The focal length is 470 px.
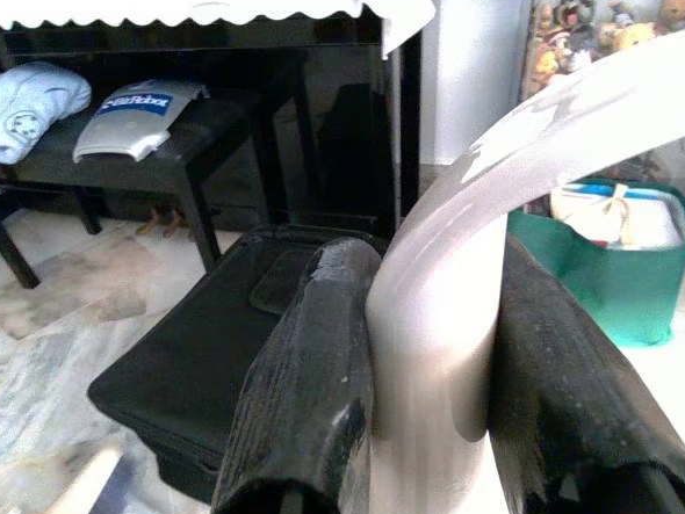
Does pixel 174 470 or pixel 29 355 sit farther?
pixel 29 355

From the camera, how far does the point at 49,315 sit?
1.158 metres

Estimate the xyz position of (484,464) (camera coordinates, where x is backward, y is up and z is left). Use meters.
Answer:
(-0.078, -0.034, -0.024)

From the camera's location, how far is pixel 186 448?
0.630 metres

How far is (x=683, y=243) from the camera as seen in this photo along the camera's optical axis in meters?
0.809

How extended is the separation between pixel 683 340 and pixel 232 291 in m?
0.886

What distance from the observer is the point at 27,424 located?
3.045 feet

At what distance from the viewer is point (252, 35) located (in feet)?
2.178

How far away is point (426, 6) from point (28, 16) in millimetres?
658

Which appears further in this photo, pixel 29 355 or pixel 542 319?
pixel 29 355

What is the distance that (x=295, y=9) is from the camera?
622 mm

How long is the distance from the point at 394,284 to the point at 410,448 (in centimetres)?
3.0

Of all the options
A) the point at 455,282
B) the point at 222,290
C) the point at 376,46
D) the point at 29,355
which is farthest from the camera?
the point at 29,355

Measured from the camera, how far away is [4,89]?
2.899ft

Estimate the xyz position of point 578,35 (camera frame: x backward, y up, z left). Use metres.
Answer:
(-0.986, 0.482, -0.514)

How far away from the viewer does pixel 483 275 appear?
0.201 ft

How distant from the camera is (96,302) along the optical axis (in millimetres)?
1177

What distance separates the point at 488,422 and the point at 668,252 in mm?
908

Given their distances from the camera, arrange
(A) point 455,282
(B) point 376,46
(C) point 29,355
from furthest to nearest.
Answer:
1. (C) point 29,355
2. (B) point 376,46
3. (A) point 455,282

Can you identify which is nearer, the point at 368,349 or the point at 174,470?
the point at 368,349

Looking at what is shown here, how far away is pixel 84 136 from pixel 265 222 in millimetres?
465

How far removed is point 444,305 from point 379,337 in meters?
0.011

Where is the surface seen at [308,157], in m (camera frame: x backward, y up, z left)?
(-1.044, 0.228, 0.076)
